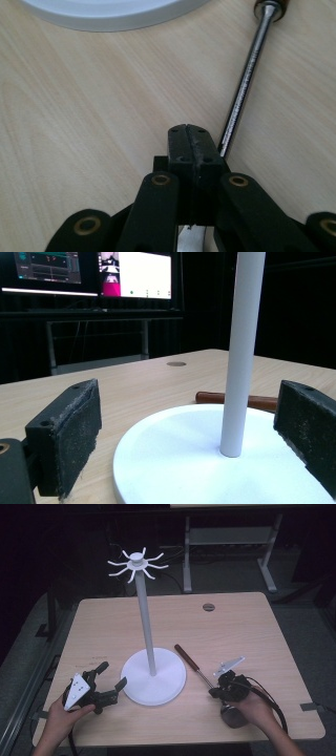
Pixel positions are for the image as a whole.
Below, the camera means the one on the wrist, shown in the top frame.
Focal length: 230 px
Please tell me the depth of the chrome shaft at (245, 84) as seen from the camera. About 12 centimetres from the camera.
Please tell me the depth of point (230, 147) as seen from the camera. About 12 centimetres from the camera.
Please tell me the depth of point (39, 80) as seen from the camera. About 14 centimetres from the camera.
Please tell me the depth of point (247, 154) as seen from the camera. About 12 centimetres from the camera.
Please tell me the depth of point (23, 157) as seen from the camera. About 13 centimetres from the camera.
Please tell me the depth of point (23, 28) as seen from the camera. About 15 centimetres from the camera.
